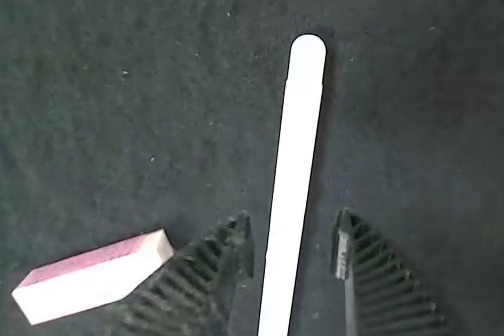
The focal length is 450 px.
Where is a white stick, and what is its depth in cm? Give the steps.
Pixel: (291, 206)
Opposite edges: (271, 204), (306, 209)
Span in the image = sqrt((306 - 271)^2 + (209 - 204)^2) = 35 px
Real span: about 1.3 cm
Depth = focal length * real span / span in the image = 450 * 1.3 / 35 = 16.7 cm
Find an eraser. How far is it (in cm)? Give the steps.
Pixel: (94, 276)
Opposite edges: (86, 252), (103, 304)
Span in the image = sqrt((103 - 86)^2 + (304 - 252)^2) = 55 px
Real span: about 2.1 cm
Depth = focal length * real span / span in the image = 450 * 2.1 / 55 = 17.2 cm
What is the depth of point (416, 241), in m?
0.174
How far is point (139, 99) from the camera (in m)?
0.156
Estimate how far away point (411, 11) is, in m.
0.146
